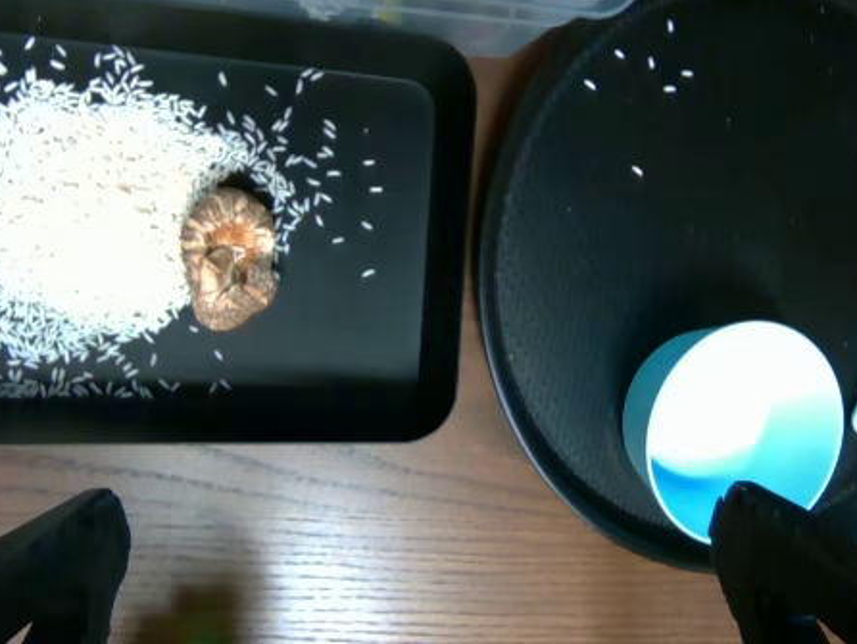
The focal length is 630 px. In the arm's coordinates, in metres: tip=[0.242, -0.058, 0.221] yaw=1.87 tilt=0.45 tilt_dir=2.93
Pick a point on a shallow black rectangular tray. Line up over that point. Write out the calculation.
Shallow black rectangular tray: pixel (342, 362)
Going straight down, the gripper lands at: (315, 334)
Gap right in the image: about 0.014 m
Gap up in the image: about -0.016 m
Image right, in the arm's axes = (cos(yaw), sin(yaw)) = (cos(1.87), sin(1.87)) = (-0.295, 0.956)
Image up, in the arm's axes = (-sin(yaw), cos(yaw)) = (-0.956, -0.295)
Move = gap right * image right + gap up * image up = 0.014 * (-0.295, 0.956) + (-0.016) * (-0.956, -0.295) = (0.011, 0.018) m
New position = tip + move = (0.242, -0.058) + (0.011, 0.018) = (0.253, -0.040) m
Length of the move = sqrt(0.011^2 + 0.018^2) = 0.021 m
Already lined up (within 0.02 m)? 0.021 >= 0.02, so no
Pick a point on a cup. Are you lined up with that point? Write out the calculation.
Cup: pixel (734, 404)
Going straight down, the gripper lands at: (315, 334)
Gap right in the image: about 0.240 m
Gap up in the image: about -0.045 m
Image right, in the arm's axes = (cos(yaw), sin(yaw)) = (cos(1.87), sin(1.87)) = (-0.295, 0.956)
Image up, in the arm's axes = (-sin(yaw), cos(yaw)) = (-0.956, -0.295)
Move = gap right * image right + gap up * image up = 0.240 * (-0.295, 0.956) + (-0.045) * (-0.956, -0.295) = (-0.028, 0.243) m
New position = tip + move = (0.242, -0.058) + (-0.028, 0.243) = (0.214, 0.185) m
Length of the move = sqrt((-0.028)^2 + 0.243^2) = 0.245 m
Lined up (within 0.02 m)? 0.245 >= 0.02, so no
